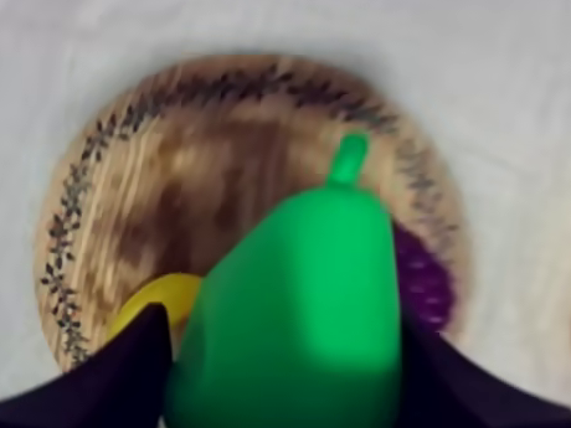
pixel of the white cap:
no white cap visible
board (x, y):
column 112, row 212
